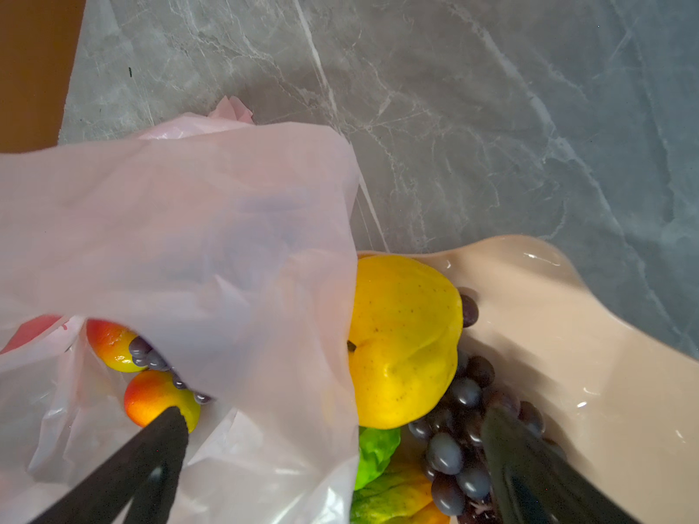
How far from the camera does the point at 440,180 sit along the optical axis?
0.722ft

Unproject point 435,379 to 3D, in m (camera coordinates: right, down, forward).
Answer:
(0.034, 0.044, 0.121)

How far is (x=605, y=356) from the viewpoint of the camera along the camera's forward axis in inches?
6.10

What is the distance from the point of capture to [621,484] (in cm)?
16.5

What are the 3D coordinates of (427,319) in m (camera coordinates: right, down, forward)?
(0.030, 0.021, 0.118)

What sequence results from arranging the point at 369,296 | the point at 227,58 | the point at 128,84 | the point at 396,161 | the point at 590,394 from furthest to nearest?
the point at 128,84, the point at 227,58, the point at 396,161, the point at 590,394, the point at 369,296

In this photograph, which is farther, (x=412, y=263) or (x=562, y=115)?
(x=562, y=115)

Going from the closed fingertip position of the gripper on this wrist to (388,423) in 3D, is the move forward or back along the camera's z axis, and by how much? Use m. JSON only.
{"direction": "forward", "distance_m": 0.026}

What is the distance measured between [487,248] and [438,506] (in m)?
0.141

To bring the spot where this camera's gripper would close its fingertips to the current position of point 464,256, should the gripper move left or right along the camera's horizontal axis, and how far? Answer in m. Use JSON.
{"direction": "right", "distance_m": 0.067}

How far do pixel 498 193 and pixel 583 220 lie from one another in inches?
2.04

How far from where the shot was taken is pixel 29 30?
36.5 cm

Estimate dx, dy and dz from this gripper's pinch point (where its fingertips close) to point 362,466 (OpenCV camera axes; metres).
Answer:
(0.011, 0.053, 0.063)

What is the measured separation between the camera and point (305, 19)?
0.254 m

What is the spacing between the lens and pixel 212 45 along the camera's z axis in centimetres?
28.9

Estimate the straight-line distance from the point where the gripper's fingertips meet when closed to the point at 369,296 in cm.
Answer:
4.3

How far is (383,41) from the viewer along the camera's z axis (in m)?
0.232

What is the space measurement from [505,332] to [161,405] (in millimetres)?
290

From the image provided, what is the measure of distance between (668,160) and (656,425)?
13.8cm

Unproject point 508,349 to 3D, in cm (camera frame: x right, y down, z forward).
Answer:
(10.0, 5.1, 19.1)

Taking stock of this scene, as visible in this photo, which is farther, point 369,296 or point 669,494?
point 669,494

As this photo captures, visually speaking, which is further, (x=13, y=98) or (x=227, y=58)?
(x=13, y=98)

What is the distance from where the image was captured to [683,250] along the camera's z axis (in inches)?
7.00

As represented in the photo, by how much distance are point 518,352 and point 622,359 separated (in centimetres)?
4.8

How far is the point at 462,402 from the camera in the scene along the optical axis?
17.6 centimetres

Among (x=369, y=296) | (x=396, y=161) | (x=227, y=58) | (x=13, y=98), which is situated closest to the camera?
(x=369, y=296)

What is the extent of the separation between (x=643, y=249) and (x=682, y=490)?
4.51 inches
